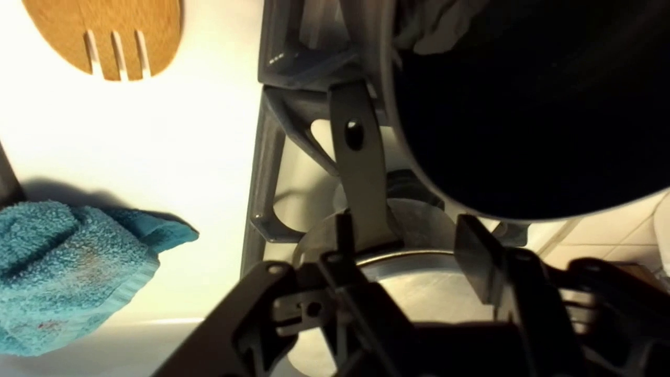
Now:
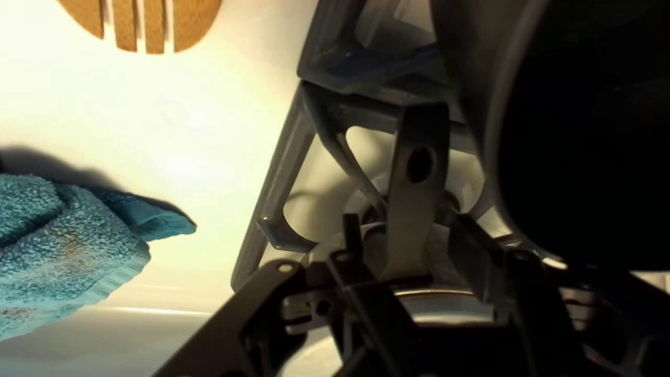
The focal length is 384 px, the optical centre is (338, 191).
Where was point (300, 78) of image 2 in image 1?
[262, 84]
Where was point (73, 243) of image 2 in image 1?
[90, 253]
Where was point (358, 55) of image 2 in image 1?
[302, 55]
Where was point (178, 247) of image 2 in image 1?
[185, 254]
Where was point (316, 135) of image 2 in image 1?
[285, 132]
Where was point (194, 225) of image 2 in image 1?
[197, 232]
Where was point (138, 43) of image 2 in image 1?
[121, 73]
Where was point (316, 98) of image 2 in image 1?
[277, 99]
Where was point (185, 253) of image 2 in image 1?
[194, 261]
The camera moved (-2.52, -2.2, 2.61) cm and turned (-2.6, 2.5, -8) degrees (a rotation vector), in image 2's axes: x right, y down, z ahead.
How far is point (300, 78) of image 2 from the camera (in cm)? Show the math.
Match in image 1: (262, 84)
Lens distortion: small
Corrected for the turn = (262, 84) rotated by (2.6, -2.5, 8) degrees = (261, 53)
Parallax in x = 261 - 300 = -39 px
Pixels from centre = 261 - 338 = -77 px
Depth = (focal length × move right - pixels from centre × move ahead) / parallax = (384 × (-2.52) - (-77) × 2.61) / (-39) = (-967.68 - (-200.97)) / (-39) = -766.71 / (-39) = 19.7 cm
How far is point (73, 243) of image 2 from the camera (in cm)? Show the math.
Match in image 1: (90, 253)
Lens distortion: small
Corrected for the turn = (90, 253) rotated by (2.6, -2.5, 8) degrees = (61, 200)
Parallax in y = 200 - 243 = -43 px
Pixels from centre = 200 - 191 = 9 px
Depth = (focal length × move down - pixels from centre × move ahead) / parallax = (384 × (-2.2) - 9 × 2.61) / (-43) = (-844.8 - 23.49) / (-43) = -868.29 / (-43) = 20.2 cm
